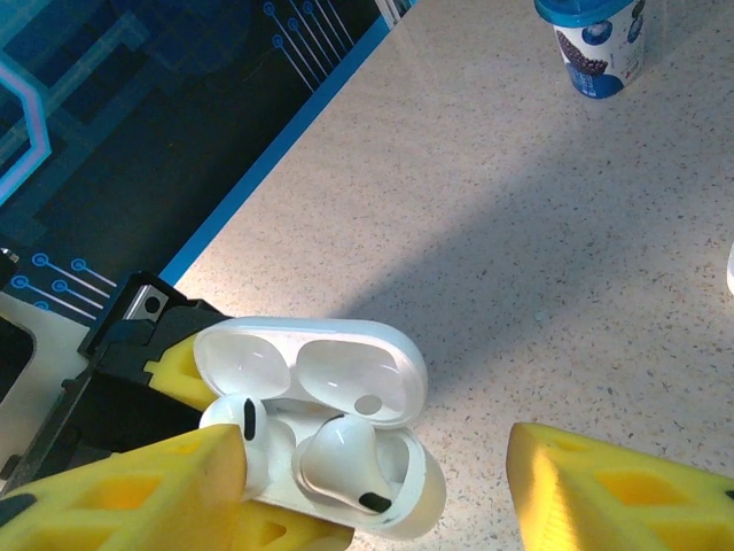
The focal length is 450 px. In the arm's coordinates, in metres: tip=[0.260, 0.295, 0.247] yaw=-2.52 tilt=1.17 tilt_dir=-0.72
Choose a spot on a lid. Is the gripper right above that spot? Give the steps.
Lid: at (360, 367)
Going straight down, the gripper lands at: (375, 447)
Error right in the picture ≈ 0.002 m
Error up in the picture ≈ 0.013 m
Picture right, in the arm's axes = (cos(yaw), sin(yaw)) = (cos(-2.52), sin(-2.52)) = (-0.813, -0.582)
Picture up, in the arm's axes = (-sin(yaw), cos(yaw)) = (0.582, -0.813)
Move = error right * picture right + error up * picture up = 0.002 * (-0.813, -0.582) + 0.013 * (0.582, -0.813) = (0.006, -0.012) m
New position = tip + move = (0.260, 0.295) + (0.006, -0.012) = (0.266, 0.283) m
Length of the move = sqrt(0.006^2 + (-0.012)^2) = 0.013 m
Lined up (within 0.02 m)? 0.013 < 0.02, so yes
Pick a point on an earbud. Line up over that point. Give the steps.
Earbud: at (335, 464)
Going straight down, the gripper lands at: (375, 447)
Error right in the picture ≈ -0.007 m
Error up in the picture ≈ -0.003 m
Picture right, in the arm's axes = (cos(yaw), sin(yaw)) = (cos(-2.52), sin(-2.52)) = (-0.813, -0.582)
Picture up, in the arm's axes = (-sin(yaw), cos(yaw)) = (0.582, -0.813)
Move = error right * picture right + error up * picture up = -0.007 * (-0.813, -0.582) + (-0.003) * (0.582, -0.813) = (0.004, 0.007) m
New position = tip + move = (0.260, 0.295) + (0.004, 0.007) = (0.264, 0.302) m
Length of the move = sqrt(0.004^2 + 0.007^2) = 0.008 m
Lined up before moving (within 0.02 m)? 0.008 < 0.02, so yes
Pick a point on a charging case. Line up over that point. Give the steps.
Charging case: at (314, 370)
Going straight down, the gripper lands at: (375, 447)
Error right in the picture ≈ -0.010 m
Error up in the picture ≈ 0.016 m
Picture right, in the arm's axes = (cos(yaw), sin(yaw)) = (cos(-2.52), sin(-2.52)) = (-0.813, -0.582)
Picture up, in the arm's axes = (-sin(yaw), cos(yaw)) = (0.582, -0.813)
Move = error right * picture right + error up * picture up = -0.010 * (-0.813, -0.582) + 0.016 * (0.582, -0.813) = (0.017, -0.007) m
New position = tip + move = (0.260, 0.295) + (0.017, -0.007) = (0.277, 0.288) m
Length of the move = sqrt(0.017^2 + (-0.007)^2) = 0.018 m
Lined up before moving (within 0.02 m)? 0.018 < 0.02, so yes
